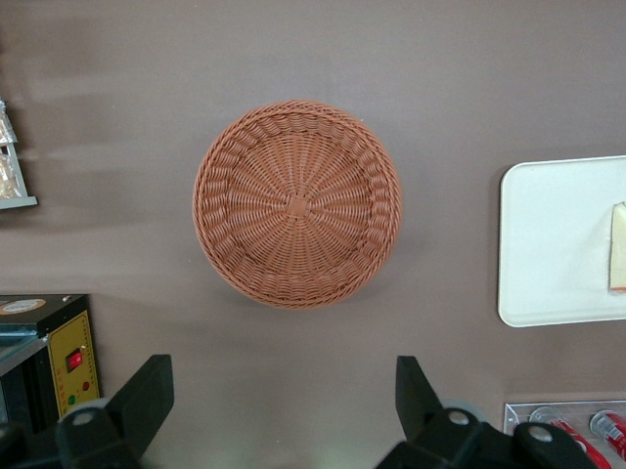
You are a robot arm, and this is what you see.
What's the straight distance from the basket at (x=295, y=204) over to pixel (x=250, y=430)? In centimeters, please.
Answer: 40.6 centimeters
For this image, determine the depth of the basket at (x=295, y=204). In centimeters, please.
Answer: 57.4 centimeters
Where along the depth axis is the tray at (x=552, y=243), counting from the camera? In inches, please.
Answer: 23.6 inches
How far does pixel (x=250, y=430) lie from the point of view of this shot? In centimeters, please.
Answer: 66.1 centimeters
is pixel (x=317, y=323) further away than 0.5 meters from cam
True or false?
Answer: True
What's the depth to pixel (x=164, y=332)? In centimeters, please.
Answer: 62.5 centimeters
